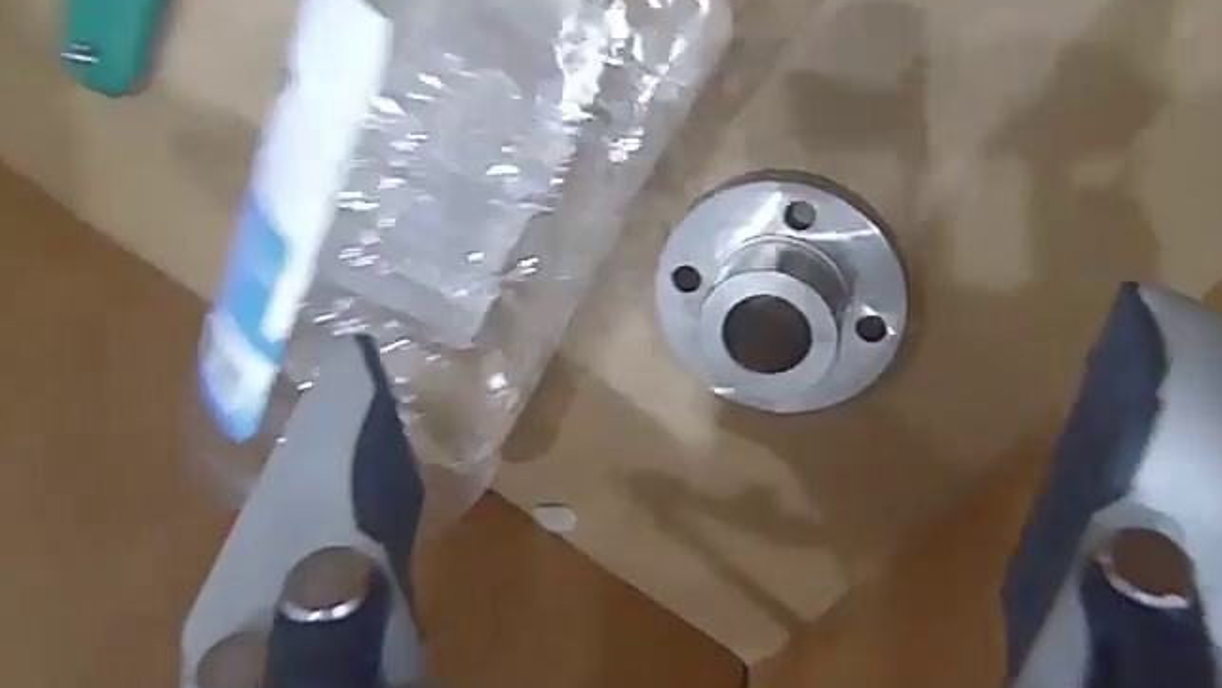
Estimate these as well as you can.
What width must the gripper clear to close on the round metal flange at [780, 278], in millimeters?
approximately 55 mm
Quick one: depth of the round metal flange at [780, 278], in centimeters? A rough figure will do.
approximately 19 cm
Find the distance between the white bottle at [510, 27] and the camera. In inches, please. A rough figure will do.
approximately 5 in
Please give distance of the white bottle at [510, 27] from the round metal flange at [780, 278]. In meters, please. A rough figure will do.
approximately 0.08 m
